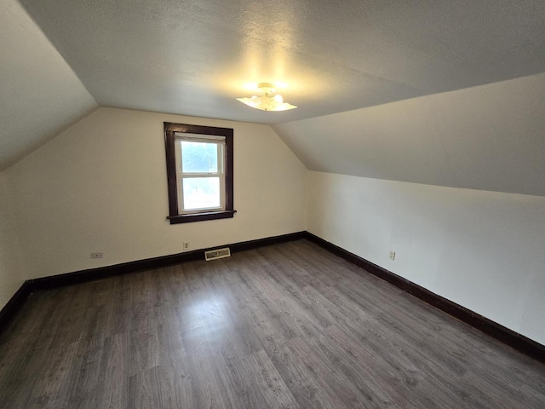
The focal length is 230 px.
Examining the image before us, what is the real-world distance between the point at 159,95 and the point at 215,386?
231 centimetres

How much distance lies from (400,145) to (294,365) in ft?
7.01

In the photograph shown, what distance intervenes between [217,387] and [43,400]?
108cm

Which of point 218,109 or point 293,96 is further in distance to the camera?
point 218,109

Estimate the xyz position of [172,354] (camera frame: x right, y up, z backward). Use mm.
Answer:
(-785, -1179, -1826)

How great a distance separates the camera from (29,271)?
8.20ft

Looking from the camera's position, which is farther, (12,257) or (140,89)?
(12,257)

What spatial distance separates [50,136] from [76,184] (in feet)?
1.73

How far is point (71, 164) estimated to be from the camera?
98.7 inches

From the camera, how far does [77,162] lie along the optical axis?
253 centimetres

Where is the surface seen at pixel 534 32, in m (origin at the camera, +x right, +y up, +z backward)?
(0.93, 0.61, -0.83)

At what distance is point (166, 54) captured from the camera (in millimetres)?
1200

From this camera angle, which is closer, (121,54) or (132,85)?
(121,54)

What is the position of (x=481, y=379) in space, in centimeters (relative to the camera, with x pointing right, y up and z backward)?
(152, -127, -169)

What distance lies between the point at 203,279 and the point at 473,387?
265cm

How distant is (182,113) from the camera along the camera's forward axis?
112 inches

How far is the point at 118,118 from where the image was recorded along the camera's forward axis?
2.66 meters

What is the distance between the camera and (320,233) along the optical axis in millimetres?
4059

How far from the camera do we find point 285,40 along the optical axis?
1.01 m

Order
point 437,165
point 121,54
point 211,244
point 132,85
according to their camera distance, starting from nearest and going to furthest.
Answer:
point 121,54 → point 132,85 → point 437,165 → point 211,244

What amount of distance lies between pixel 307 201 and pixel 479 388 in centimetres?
310

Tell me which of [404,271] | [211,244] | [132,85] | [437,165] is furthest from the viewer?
[211,244]

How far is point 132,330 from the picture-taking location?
206cm
